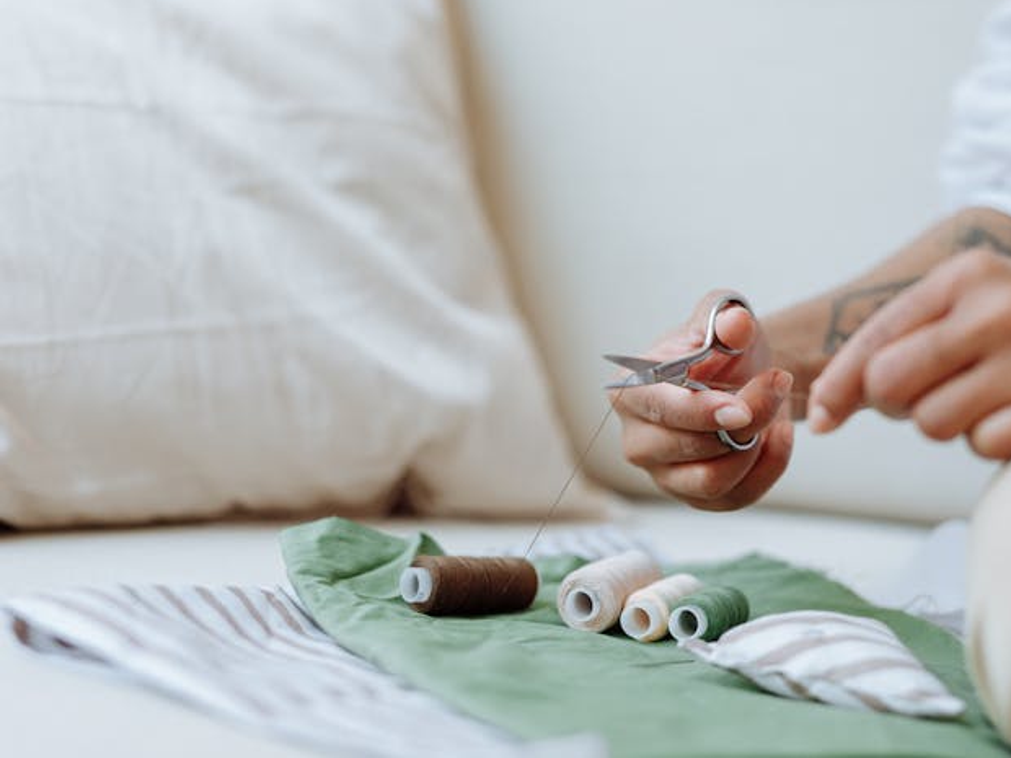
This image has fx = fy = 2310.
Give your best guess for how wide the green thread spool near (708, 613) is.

2.3 cm

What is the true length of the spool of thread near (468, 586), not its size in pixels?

6.4 cm

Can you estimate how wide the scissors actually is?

5.0 cm

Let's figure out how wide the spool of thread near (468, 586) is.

2.6 cm

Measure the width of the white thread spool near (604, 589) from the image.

2.8 cm

